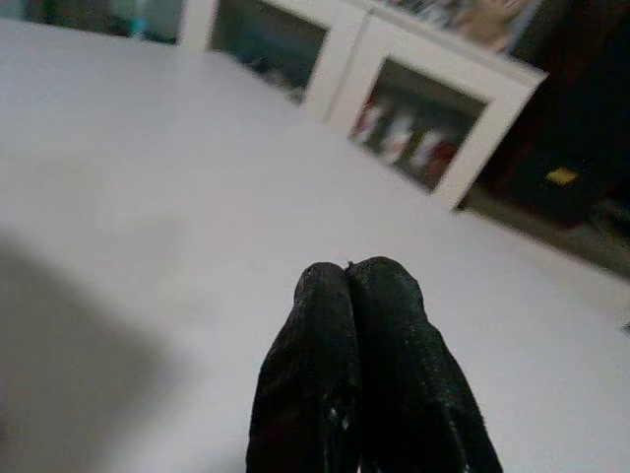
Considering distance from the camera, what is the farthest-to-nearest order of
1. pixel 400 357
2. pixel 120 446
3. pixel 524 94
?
pixel 524 94 > pixel 120 446 > pixel 400 357

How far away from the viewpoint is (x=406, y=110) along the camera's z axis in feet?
2.914

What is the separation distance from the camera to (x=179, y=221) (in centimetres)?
29.8

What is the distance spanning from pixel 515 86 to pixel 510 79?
0.018 meters

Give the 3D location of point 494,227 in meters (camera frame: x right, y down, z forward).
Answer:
(0.444, -0.012, 0.962)

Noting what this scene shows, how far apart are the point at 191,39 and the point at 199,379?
86.2 centimetres

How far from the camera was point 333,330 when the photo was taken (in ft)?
0.215

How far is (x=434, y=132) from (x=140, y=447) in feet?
2.863

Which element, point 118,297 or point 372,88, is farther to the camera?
point 372,88

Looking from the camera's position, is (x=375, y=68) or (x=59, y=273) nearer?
(x=59, y=273)

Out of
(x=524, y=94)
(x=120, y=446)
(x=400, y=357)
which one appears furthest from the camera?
(x=524, y=94)

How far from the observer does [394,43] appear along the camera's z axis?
807mm

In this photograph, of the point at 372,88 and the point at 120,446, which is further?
the point at 372,88

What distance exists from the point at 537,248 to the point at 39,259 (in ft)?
3.371

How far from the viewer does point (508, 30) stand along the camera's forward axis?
101.9 centimetres

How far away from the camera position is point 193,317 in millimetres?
233

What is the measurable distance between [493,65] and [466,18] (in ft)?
0.957

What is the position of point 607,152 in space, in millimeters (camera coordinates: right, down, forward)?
(640, -173, 850)

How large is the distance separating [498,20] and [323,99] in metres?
0.513

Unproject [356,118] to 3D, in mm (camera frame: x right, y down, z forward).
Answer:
(99, -255, 893)

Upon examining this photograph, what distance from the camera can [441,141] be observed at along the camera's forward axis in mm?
905

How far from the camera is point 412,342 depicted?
0.066 m

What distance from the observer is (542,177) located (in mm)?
906
